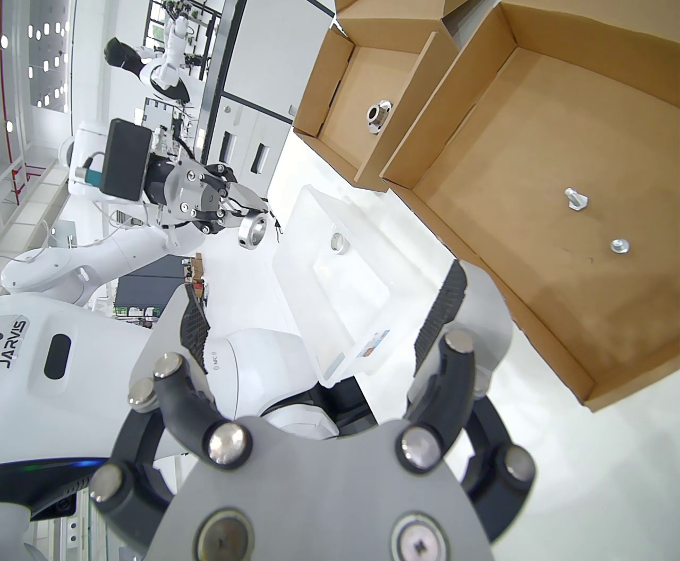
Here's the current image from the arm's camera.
How far is the spot at (203,394) from where the picture was taken?
Answer: approximately 3.0 inches
How far apart are the spot at (402,93) and the spot at (271,166) in real space, point to point?
Answer: approximately 33.3 inches
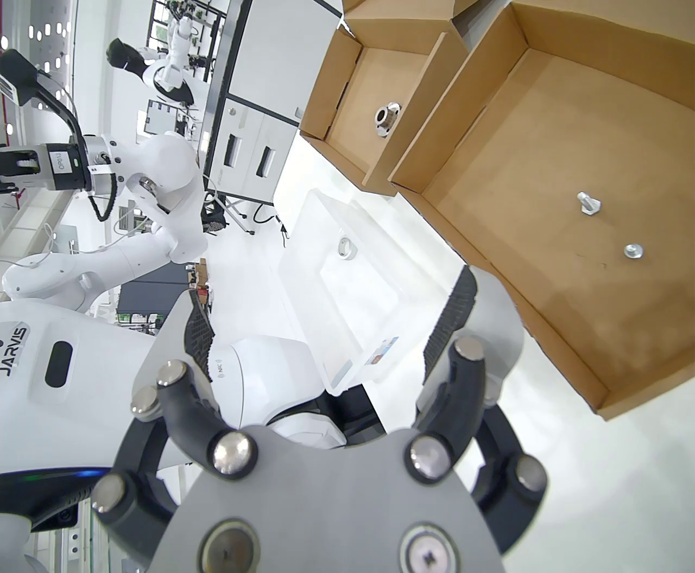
How far is the bolts at pixel (588,204) from where the picture was taken?
Answer: approximately 8.5 inches
How far apart are the spot at (325,89) and the bolts at pixel (588,204) in real space, point to point?
Answer: approximately 21.3 inches
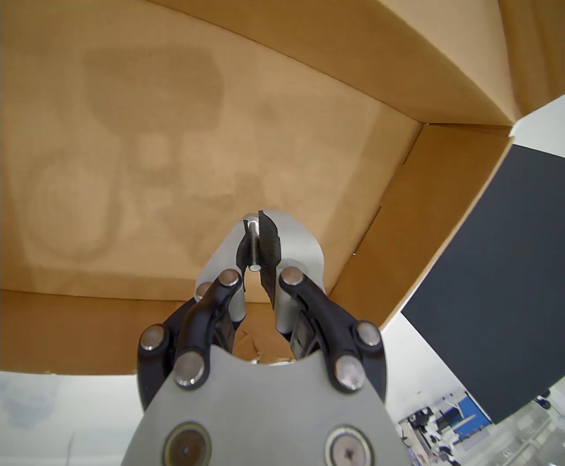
How far is the small silver bolt at pixel (253,252) from where the picture was taken?
Answer: approximately 4.9 inches
How far apart are the spot at (186,155) and the small silver bolt at pixel (253,252) in real space, point to point?
Answer: approximately 3.0 inches
